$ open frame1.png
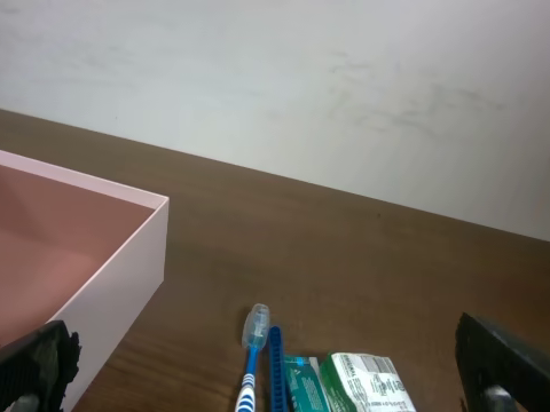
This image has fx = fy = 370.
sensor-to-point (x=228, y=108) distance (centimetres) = 60
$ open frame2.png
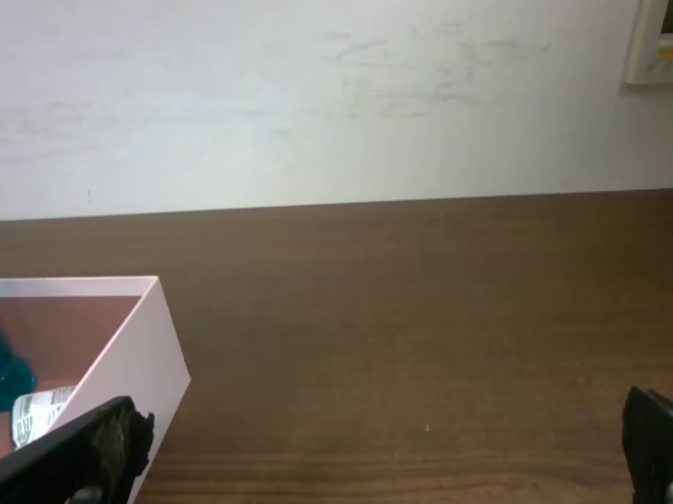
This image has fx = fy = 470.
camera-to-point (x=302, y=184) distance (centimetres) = 62
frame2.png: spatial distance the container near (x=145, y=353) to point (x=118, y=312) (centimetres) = 5
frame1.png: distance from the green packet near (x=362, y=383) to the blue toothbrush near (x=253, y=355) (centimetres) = 9
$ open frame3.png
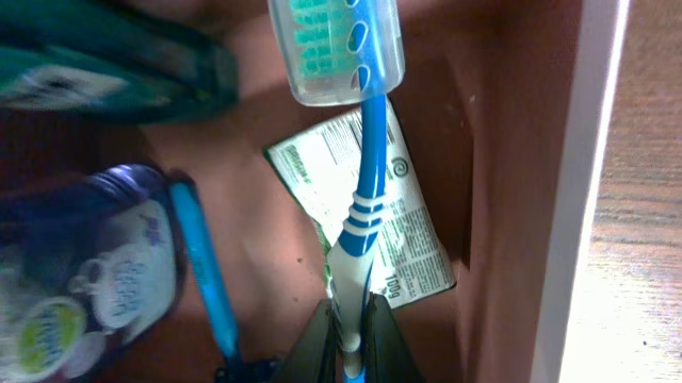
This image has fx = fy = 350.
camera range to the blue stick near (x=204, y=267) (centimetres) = 17
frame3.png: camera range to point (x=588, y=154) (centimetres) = 7
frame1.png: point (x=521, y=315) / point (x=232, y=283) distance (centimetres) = 33
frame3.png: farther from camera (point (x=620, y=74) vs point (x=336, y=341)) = point (x=620, y=74)
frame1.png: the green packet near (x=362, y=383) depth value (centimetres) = 26
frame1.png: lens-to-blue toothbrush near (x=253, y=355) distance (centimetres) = 30
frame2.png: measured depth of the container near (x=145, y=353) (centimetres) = 29
